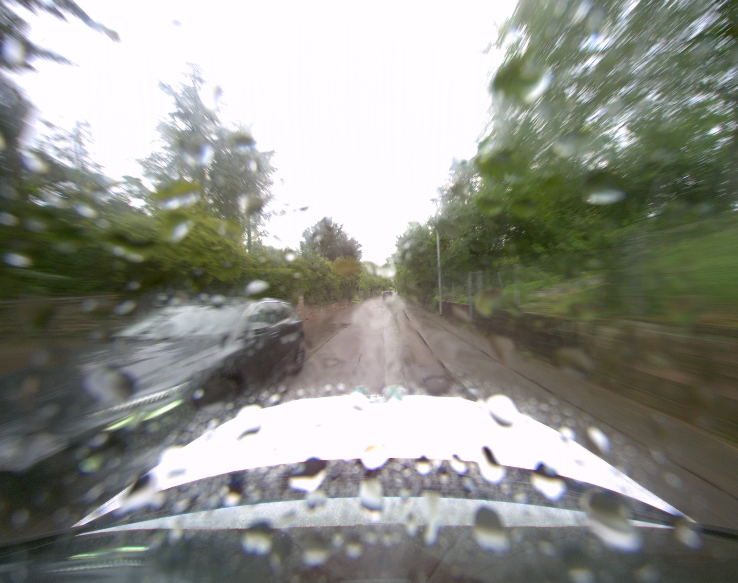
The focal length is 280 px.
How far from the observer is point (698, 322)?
265cm

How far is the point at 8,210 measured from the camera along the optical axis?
15.6 ft

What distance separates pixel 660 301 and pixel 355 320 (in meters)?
12.8

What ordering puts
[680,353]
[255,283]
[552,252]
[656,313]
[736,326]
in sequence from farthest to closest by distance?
[552,252]
[255,283]
[656,313]
[680,353]
[736,326]

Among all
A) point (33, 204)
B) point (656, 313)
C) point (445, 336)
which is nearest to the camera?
point (656, 313)

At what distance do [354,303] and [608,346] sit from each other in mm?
29684

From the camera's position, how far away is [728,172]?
3.35 meters

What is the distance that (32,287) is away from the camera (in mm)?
6135

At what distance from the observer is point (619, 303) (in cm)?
375

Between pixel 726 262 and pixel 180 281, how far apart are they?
41.1ft

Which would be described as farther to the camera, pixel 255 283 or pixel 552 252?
pixel 552 252

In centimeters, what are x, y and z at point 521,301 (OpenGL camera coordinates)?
(378, -28, -709)

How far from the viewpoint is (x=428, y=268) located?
17.4m

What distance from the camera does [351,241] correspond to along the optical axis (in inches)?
1023

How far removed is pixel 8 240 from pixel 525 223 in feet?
60.1

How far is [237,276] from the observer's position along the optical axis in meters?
10.6

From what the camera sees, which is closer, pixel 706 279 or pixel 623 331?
pixel 706 279

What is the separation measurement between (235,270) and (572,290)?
1024cm

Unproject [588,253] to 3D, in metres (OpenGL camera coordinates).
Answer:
(10.58, 1.76, -13.60)

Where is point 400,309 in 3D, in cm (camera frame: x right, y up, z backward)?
(221, -162, -2350)

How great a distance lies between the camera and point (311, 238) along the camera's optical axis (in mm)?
24466

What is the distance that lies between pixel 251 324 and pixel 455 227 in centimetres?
1597
